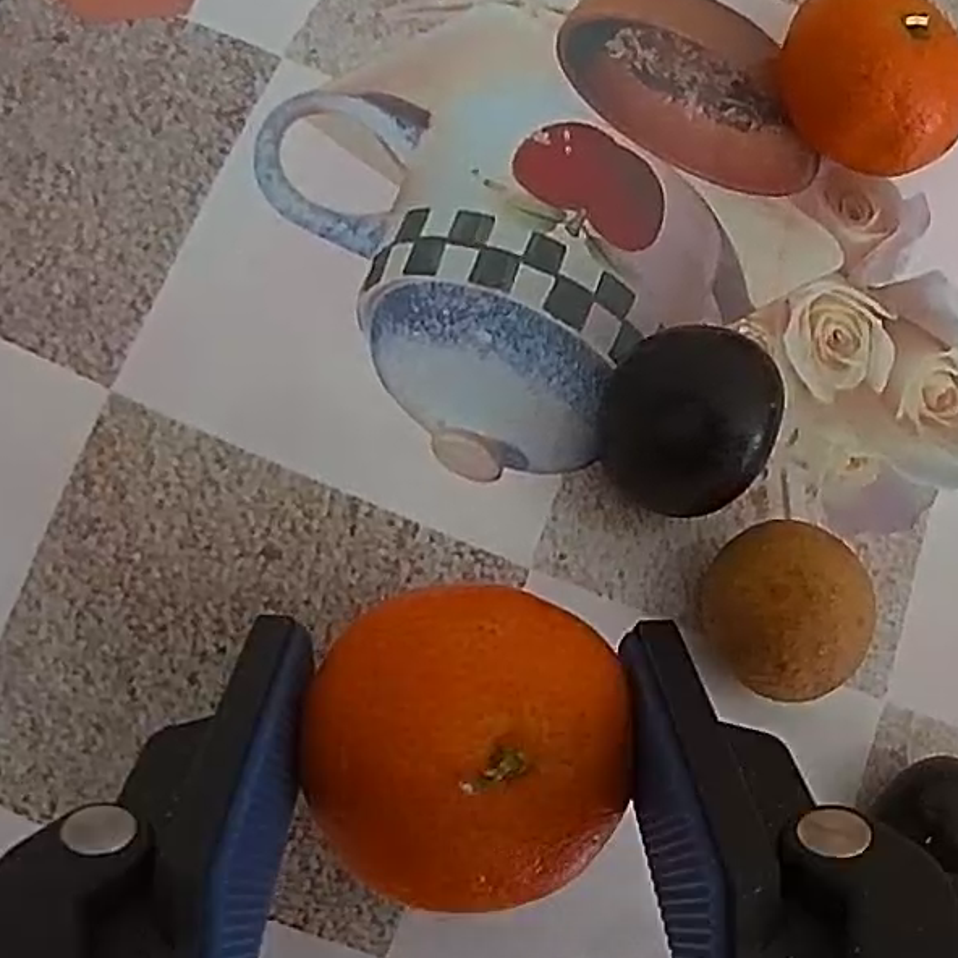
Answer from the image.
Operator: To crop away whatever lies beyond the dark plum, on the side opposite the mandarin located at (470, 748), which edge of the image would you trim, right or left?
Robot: right
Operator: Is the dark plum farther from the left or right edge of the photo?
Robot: left
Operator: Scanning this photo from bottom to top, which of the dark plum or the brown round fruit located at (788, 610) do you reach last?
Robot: the dark plum
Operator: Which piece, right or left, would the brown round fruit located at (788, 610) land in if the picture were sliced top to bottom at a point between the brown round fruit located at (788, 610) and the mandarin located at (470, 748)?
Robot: right
